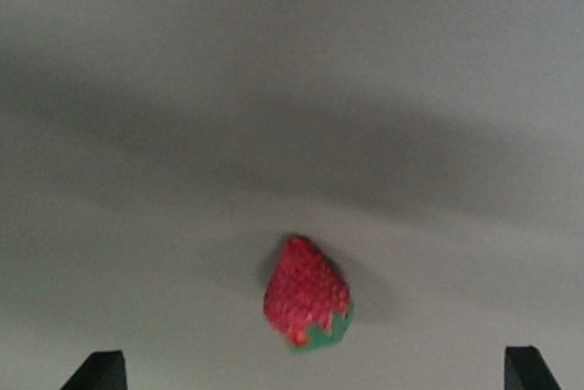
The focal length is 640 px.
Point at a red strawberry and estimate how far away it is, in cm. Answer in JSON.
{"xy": [309, 297], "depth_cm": 22.4}
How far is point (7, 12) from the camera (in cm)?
19.2
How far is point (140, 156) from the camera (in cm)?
21.6
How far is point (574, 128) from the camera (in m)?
0.195
